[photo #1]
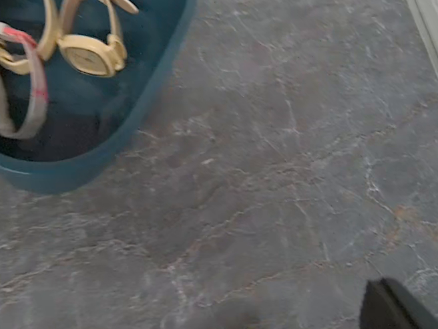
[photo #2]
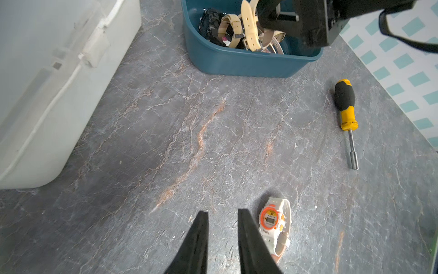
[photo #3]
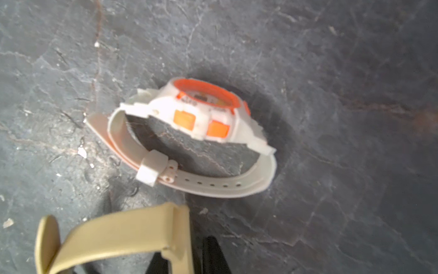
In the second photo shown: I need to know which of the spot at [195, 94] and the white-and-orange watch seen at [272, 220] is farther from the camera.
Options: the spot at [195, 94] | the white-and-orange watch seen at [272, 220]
the spot at [195, 94]
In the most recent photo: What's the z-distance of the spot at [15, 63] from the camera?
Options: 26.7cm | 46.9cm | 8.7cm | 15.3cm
8.7cm
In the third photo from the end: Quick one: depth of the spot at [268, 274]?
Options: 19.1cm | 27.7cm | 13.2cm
27.7cm
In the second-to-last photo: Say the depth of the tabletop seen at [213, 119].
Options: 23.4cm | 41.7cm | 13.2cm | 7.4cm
23.4cm
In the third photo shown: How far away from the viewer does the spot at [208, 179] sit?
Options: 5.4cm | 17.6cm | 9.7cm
9.7cm
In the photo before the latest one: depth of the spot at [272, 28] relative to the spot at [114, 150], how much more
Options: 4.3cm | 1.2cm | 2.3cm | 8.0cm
4.3cm
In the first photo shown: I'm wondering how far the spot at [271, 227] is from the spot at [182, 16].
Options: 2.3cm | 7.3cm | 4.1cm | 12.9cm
12.9cm
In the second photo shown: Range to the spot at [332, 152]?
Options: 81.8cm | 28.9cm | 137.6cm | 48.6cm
28.9cm
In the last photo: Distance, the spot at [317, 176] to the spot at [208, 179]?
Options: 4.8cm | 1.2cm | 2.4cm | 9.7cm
4.8cm
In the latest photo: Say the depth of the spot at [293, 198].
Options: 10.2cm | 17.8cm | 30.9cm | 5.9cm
10.2cm
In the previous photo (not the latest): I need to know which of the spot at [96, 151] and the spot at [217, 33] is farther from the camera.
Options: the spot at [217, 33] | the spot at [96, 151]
the spot at [217, 33]
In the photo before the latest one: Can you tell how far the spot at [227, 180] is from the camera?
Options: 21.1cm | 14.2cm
21.1cm
